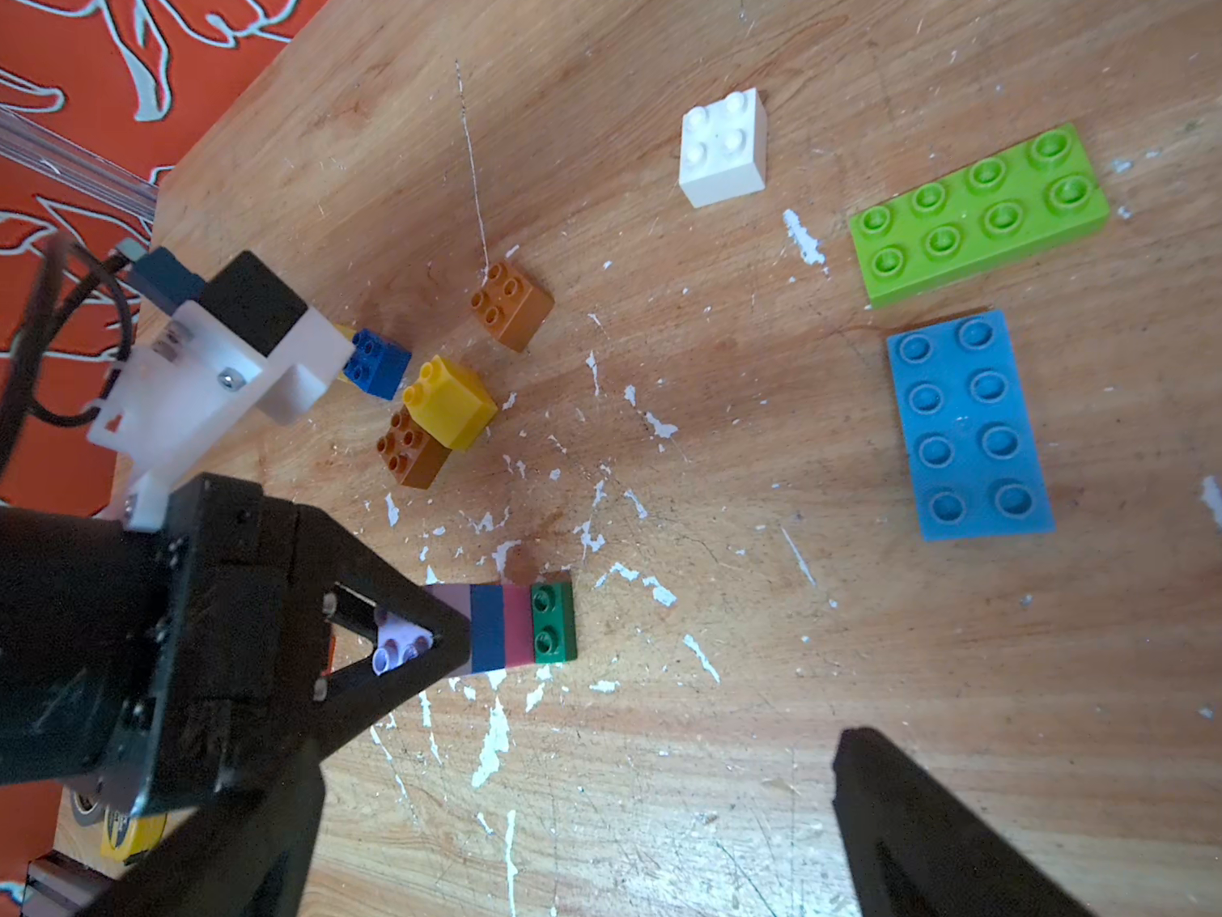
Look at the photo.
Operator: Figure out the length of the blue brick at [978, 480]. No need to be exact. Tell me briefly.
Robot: I'd say 64 millimeters.
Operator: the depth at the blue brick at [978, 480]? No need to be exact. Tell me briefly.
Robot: About 164 millimeters from the camera.
